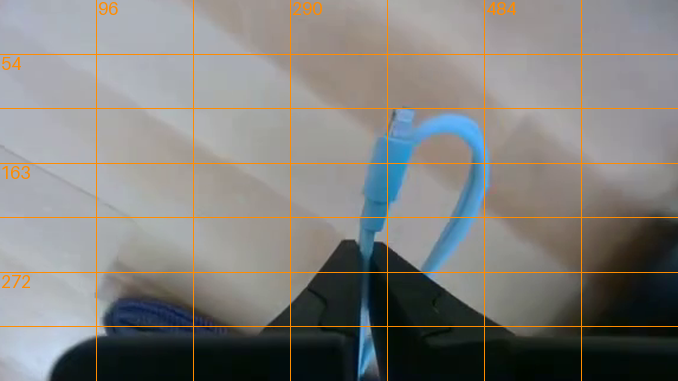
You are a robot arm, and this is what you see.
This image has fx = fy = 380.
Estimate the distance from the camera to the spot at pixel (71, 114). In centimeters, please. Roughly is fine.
15
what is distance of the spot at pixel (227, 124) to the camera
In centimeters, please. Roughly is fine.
15
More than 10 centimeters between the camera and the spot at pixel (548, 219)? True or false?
True.
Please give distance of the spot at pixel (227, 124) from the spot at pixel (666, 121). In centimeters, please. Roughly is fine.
19
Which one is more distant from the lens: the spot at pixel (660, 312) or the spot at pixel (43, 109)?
spot at pixel (660, 312)
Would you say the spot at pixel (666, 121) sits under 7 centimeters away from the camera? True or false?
False.
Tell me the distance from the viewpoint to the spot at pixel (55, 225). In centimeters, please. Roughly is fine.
16
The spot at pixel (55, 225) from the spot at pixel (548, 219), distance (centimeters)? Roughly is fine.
22
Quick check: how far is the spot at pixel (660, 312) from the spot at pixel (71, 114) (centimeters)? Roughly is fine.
26
